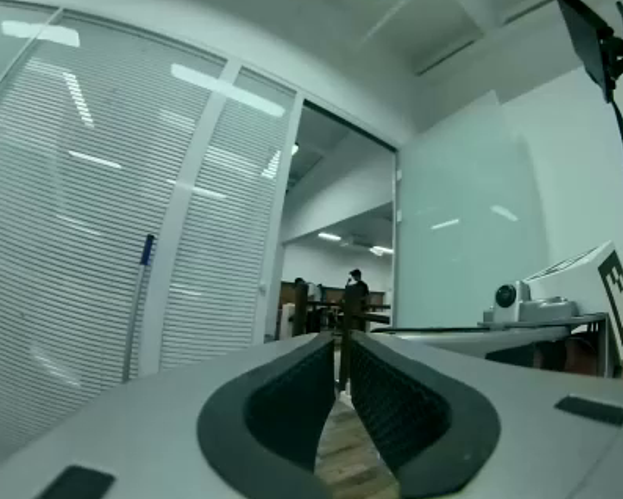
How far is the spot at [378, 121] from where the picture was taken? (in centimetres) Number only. 181
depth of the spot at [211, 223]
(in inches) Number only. 45
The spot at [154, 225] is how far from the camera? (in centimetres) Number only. 102
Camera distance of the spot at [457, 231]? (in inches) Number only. 53
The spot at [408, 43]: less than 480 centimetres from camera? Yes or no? yes
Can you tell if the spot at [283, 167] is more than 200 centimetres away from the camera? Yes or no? no
